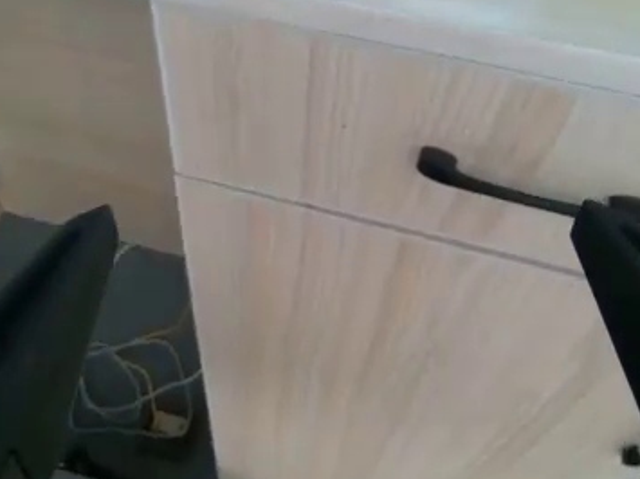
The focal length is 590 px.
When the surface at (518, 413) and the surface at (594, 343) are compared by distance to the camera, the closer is the surface at (594, 343).
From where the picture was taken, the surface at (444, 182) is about 0.350 metres away.
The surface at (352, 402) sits 0.672 metres from the camera.
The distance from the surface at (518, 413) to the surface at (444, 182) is 0.350 metres.
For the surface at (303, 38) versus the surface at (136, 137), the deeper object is the surface at (136, 137).
